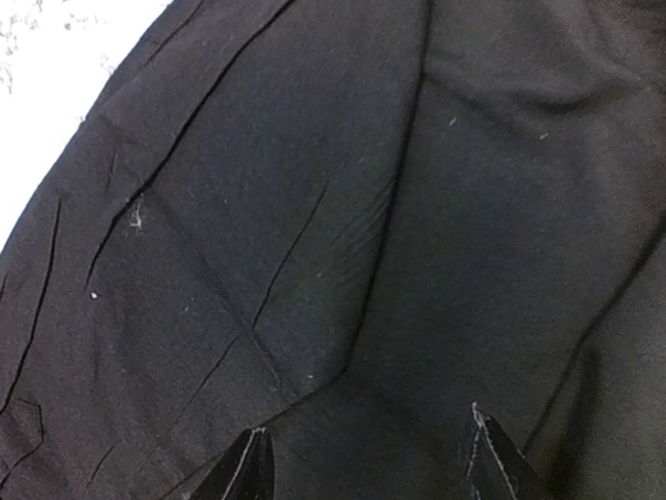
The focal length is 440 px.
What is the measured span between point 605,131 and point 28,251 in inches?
10.94

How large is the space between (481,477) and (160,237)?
153 millimetres

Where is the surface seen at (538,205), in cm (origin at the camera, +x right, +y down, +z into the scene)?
(7.5, -1.6, 14.9)

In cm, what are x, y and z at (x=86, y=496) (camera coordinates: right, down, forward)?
(-12.4, 12.4, 17.4)

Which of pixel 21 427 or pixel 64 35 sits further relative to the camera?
pixel 64 35

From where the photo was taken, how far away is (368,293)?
0.156 metres

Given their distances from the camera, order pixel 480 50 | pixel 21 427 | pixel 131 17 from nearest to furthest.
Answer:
1. pixel 480 50
2. pixel 21 427
3. pixel 131 17

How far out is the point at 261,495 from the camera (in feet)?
0.298

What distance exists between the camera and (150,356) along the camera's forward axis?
0.174m

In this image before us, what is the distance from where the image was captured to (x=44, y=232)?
7.68 inches

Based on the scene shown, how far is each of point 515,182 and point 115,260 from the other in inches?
6.68

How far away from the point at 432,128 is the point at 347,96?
3.6 cm

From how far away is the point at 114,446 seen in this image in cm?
17.4

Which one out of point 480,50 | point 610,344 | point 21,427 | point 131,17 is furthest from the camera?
point 131,17

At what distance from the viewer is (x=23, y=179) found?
0.216 metres

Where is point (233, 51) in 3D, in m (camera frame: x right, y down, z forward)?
(-0.047, -0.091, 0.187)

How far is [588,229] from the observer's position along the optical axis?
0.143m

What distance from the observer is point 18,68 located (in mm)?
236

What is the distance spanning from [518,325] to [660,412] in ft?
0.212

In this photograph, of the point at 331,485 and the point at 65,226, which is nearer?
the point at 331,485

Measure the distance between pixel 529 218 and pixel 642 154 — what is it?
2.19 inches

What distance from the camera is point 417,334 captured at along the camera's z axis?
153mm

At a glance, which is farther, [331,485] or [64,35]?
[64,35]
